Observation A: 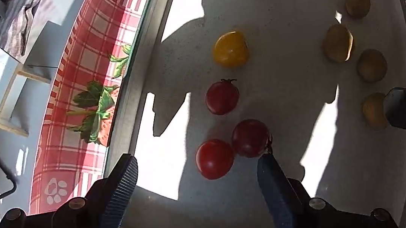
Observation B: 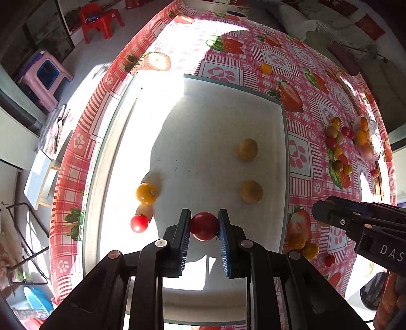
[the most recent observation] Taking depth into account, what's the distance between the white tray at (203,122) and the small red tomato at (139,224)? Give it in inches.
5.7 inches
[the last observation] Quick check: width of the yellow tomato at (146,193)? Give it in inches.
0.9 inches
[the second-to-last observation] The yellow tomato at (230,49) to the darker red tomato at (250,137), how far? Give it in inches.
2.1 inches
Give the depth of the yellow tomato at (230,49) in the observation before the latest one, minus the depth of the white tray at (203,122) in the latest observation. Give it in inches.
-2.2 inches
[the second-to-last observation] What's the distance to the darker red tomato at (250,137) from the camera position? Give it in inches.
5.1 inches
